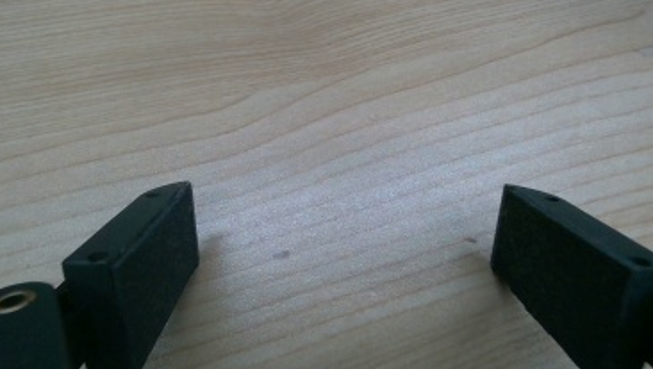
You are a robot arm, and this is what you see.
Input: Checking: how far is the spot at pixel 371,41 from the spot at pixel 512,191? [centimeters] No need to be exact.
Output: 8
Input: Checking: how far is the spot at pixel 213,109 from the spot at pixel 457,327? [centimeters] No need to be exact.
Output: 10
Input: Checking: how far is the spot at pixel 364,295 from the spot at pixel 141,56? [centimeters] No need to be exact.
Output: 11
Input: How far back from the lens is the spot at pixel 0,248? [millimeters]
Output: 99
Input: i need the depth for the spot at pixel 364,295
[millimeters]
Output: 100
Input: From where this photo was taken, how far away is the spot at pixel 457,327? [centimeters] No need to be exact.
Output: 10
